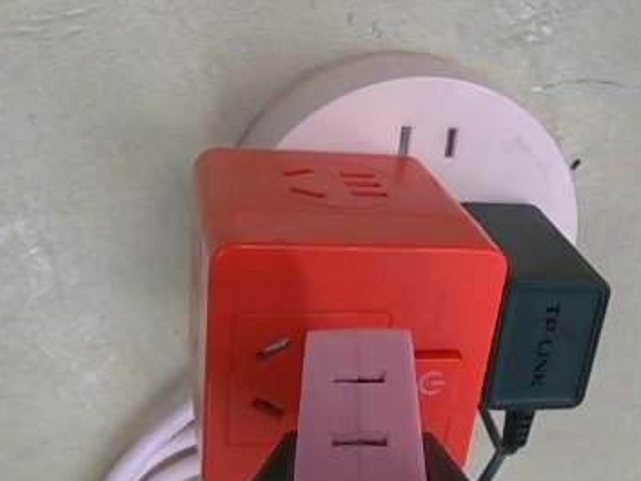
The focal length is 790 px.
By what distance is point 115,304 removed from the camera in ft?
0.783

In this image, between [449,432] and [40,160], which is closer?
[449,432]

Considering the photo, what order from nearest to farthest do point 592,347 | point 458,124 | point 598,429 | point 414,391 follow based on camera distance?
point 414,391, point 592,347, point 458,124, point 598,429

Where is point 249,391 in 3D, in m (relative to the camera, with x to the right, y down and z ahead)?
(-0.013, 0.029, 0.150)

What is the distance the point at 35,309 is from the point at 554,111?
16.6cm

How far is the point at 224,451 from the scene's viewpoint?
15.4 cm

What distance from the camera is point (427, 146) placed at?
0.677ft

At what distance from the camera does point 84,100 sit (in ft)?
0.703

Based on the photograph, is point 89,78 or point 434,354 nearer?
point 434,354

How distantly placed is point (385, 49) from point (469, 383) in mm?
106

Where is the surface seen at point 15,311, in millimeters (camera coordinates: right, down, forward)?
(-88, 21, 234)

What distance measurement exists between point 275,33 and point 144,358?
0.348ft

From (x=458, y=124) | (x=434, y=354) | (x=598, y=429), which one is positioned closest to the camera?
(x=434, y=354)

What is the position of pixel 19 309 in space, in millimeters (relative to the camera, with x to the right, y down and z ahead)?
(-87, 20, 233)

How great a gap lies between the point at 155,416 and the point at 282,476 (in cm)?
15.9

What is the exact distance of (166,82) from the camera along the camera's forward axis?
217mm

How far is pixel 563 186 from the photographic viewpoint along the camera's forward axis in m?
0.219

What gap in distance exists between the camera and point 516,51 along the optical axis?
0.232 metres

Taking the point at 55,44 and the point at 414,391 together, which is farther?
the point at 55,44

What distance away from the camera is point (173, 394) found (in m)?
0.255

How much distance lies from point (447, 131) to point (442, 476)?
11.8 centimetres

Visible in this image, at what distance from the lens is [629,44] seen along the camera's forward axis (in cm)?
23.7

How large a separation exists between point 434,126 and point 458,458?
8.6 cm
